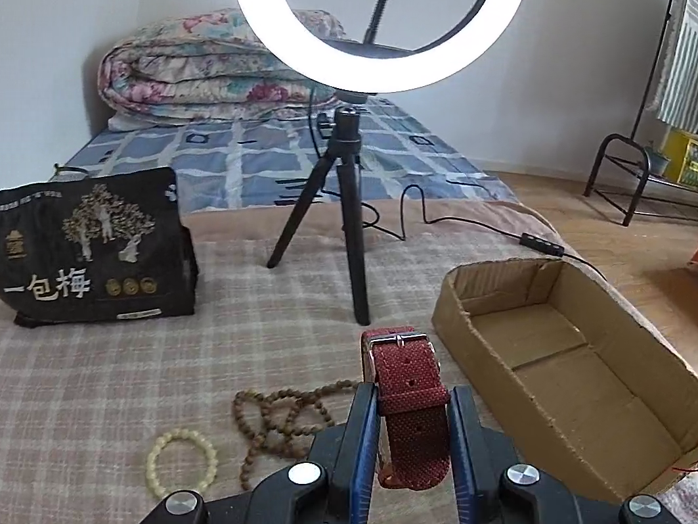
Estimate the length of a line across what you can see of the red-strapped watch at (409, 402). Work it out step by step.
Physical span ≈ 5.1 cm
Edges: (399, 329), (422, 490)
Apparent span = √((422 − 399)² + (490 − 329)²) = 163 px
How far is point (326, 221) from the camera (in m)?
0.541
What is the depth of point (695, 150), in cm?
170.3
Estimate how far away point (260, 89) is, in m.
0.957
